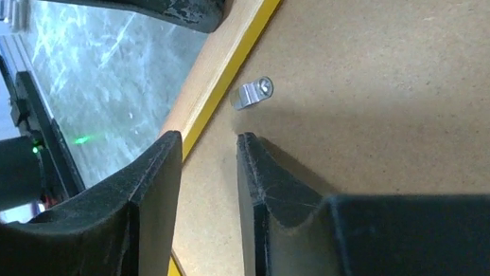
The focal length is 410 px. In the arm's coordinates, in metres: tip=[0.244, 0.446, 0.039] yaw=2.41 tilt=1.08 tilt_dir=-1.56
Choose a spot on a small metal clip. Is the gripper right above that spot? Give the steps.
Small metal clip: at (253, 92)
Where the gripper would land: (239, 134)
Gap right in the image ≈ 0.007 m
Gap up in the image ≈ 0.017 m
Image right, in the arm's axes = (cos(yaw), sin(yaw)) = (cos(2.41), sin(2.41)) = (-0.744, 0.668)
Image up, in the arm's axes = (-sin(yaw), cos(yaw)) = (-0.668, -0.744)
Move = gap right × image right + gap up × image up = 0.007 × (-0.744, 0.668) + 0.017 × (-0.668, -0.744) = (-0.017, -0.008) m
New position = tip + move = (0.244, 0.446) + (-0.017, -0.008) = (0.227, 0.438) m
Length of the move = √((-0.017)² + (-0.008)²) = 0.019 m
Lined up (within 0.02 m)? 0.019 < 0.02, so yes
